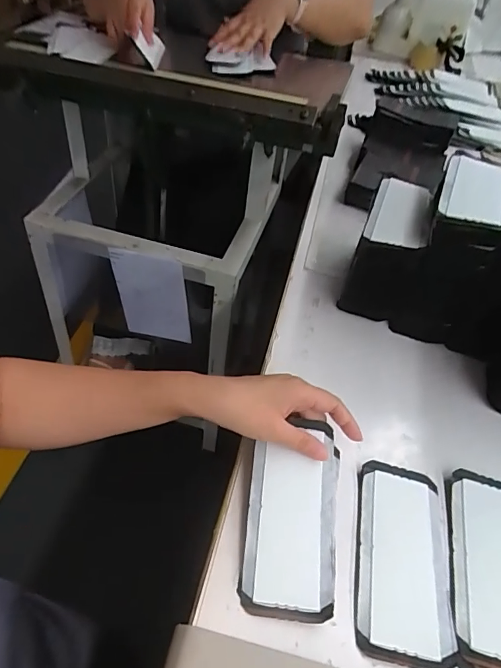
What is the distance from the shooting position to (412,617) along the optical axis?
342mm

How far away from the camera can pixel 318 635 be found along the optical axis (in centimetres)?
32.9

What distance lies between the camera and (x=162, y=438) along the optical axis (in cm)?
118.6

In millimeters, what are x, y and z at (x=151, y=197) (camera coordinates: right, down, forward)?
(-229, -307, 1046)

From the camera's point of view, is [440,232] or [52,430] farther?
[440,232]

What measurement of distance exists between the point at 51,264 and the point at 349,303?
62.5 centimetres

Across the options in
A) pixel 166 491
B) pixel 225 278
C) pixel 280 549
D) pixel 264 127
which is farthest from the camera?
pixel 166 491

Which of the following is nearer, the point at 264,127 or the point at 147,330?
the point at 264,127

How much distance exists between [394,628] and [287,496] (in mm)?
126

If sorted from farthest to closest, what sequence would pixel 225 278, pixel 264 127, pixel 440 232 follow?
pixel 225 278
pixel 264 127
pixel 440 232

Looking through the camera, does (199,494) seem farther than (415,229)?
Yes

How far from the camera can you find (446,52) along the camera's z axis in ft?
4.53

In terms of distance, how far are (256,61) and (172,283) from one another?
405 mm

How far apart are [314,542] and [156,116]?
0.68 meters

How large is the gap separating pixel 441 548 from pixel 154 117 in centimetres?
71.9

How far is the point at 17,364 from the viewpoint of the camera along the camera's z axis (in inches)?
16.02

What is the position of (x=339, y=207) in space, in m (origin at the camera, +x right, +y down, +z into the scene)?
(0.148, -0.210, 0.796)

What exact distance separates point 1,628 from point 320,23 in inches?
42.91

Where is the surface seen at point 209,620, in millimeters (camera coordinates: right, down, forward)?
(-32, 218, 322)

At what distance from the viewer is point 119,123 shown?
0.82 metres

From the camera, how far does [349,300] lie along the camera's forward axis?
1.943 ft

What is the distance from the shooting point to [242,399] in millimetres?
377

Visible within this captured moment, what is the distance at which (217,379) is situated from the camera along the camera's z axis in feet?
1.29
